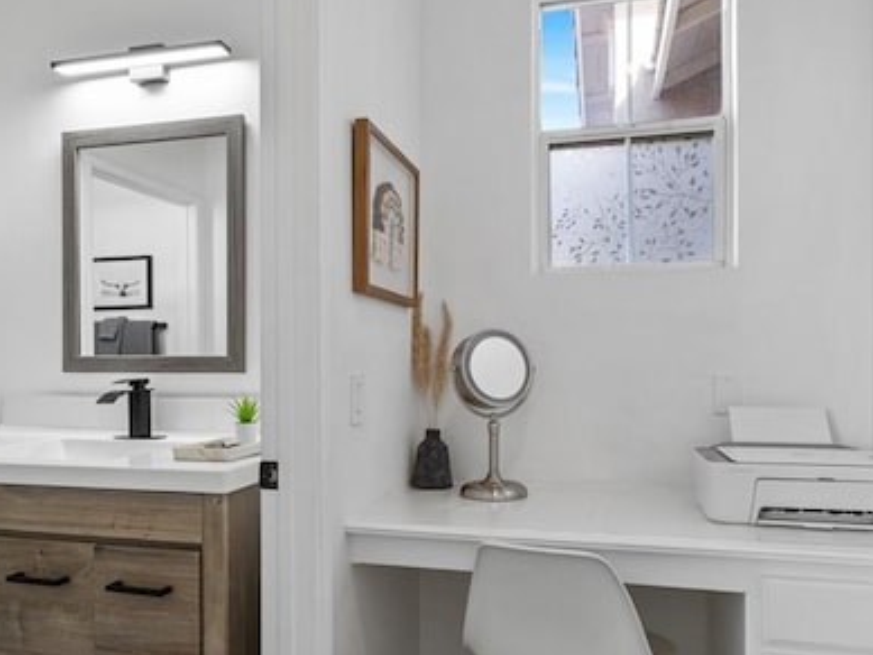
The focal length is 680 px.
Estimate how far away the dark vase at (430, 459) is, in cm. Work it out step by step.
Opposite edges: (430, 427), (430, 491)
Real span ~ 19.0 cm
Span in pixels = 491 - 427 = 64 px
Distance from the camera = focal length * real span / span in pixels = 680 * 19.0 / 64 = 201.9 cm
